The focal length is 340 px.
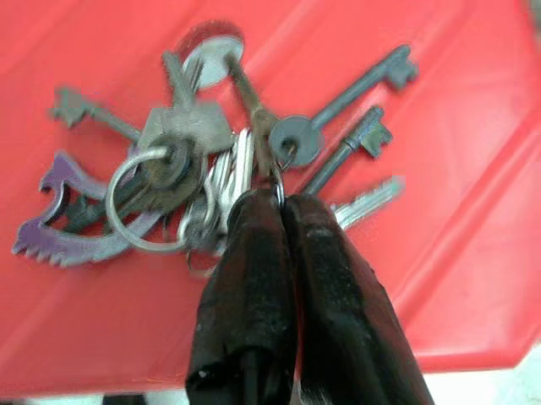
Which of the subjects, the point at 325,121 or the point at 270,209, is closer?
the point at 270,209

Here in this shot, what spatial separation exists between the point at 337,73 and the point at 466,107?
0.164 feet

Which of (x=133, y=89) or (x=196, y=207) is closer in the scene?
(x=196, y=207)

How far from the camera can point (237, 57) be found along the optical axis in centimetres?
13.6

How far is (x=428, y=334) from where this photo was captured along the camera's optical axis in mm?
113

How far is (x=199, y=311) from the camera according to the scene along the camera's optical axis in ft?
0.199

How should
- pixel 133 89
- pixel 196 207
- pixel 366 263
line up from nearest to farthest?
pixel 366 263 → pixel 196 207 → pixel 133 89

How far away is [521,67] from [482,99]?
2.0cm

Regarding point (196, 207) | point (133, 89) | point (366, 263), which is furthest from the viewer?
point (133, 89)

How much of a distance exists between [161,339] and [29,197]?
74 mm

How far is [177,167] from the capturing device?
0.368ft

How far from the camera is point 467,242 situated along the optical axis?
0.385ft

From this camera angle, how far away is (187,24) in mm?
140

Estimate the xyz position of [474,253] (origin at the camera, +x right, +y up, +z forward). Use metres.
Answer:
(0.072, -0.019, 0.117)

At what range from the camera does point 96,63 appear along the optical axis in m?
0.139

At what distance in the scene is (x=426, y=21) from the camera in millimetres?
132

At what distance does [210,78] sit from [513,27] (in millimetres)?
120

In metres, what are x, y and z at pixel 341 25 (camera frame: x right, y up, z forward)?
(0.030, 0.069, 0.135)

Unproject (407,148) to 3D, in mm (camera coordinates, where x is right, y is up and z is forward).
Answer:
(52, 19, 125)

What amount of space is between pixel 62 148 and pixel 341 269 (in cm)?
12.2

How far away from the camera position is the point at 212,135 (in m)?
0.120

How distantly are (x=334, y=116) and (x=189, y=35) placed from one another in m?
0.069

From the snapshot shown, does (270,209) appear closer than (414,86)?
Yes
